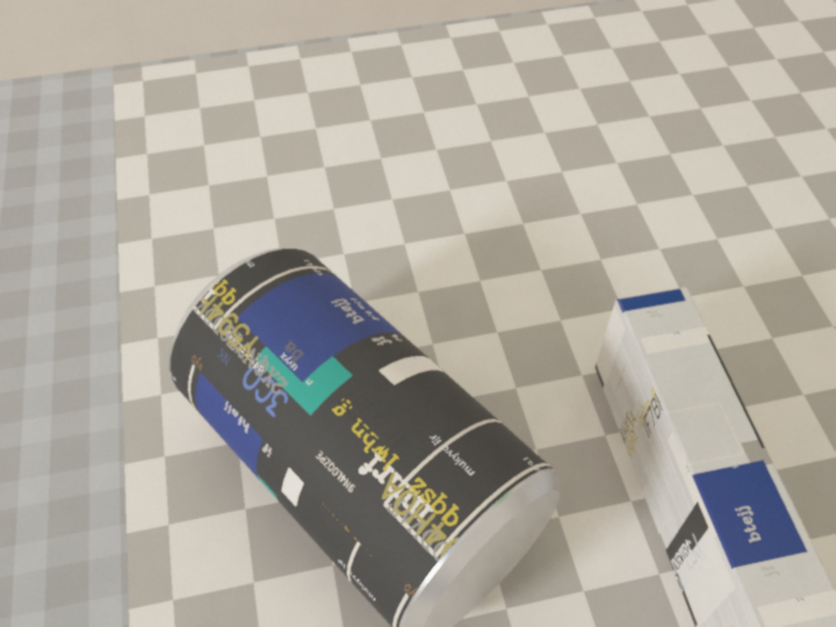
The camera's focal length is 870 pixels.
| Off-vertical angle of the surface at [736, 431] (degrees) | 90 |
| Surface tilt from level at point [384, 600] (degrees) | 75 |
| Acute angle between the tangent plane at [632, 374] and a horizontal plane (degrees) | 90 |
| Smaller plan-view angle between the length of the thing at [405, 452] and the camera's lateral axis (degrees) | 47 |
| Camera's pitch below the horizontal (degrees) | 54 |
